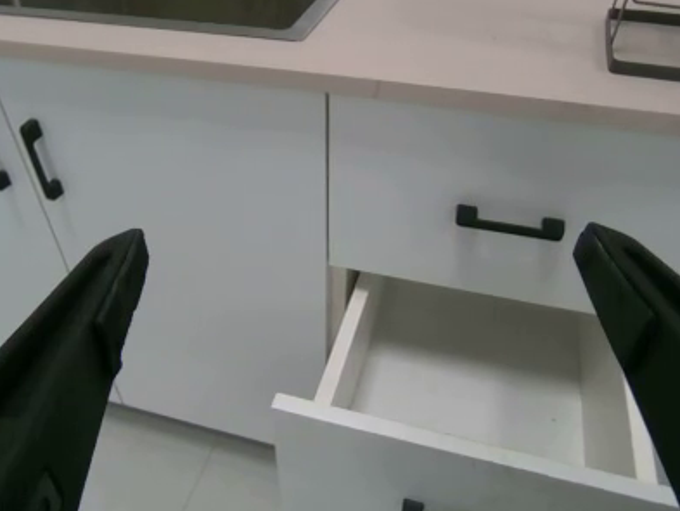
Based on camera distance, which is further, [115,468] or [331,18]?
[115,468]

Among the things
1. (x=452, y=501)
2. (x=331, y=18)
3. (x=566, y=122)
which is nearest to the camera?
(x=566, y=122)

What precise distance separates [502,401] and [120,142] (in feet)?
1.812

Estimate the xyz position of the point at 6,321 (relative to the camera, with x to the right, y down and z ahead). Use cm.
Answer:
(-53.9, 10.7, 89.9)

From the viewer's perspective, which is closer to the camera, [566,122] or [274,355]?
[566,122]

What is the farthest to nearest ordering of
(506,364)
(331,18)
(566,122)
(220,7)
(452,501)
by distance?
(220,7), (506,364), (331,18), (452,501), (566,122)

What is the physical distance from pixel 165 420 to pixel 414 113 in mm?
794

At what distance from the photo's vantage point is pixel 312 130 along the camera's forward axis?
55.4 cm

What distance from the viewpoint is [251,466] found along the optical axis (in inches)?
38.81

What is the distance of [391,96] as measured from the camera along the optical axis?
49.7 cm

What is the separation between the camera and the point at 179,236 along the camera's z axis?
687mm

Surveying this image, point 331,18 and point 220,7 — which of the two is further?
point 220,7

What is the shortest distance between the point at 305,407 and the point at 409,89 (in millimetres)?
294

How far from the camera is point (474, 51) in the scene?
21.64 inches

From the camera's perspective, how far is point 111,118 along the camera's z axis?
1.982 ft

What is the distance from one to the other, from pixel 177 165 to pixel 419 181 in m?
0.262

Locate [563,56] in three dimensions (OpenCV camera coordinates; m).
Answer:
(0.207, -0.184, 0.544)

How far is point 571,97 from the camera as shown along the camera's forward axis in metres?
0.472

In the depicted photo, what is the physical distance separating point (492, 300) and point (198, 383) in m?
0.463

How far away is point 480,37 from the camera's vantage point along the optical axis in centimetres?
58.0

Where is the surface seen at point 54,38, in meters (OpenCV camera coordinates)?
(-0.282, -0.213, 0.565)

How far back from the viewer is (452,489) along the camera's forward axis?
1.697ft

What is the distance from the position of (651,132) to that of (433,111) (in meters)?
0.174
